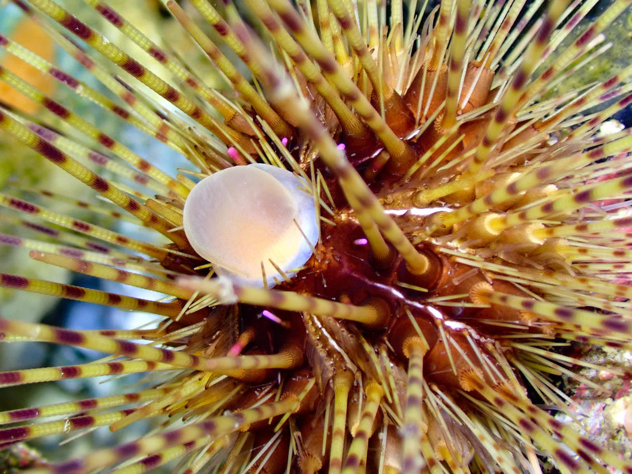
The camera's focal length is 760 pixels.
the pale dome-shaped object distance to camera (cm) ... 7
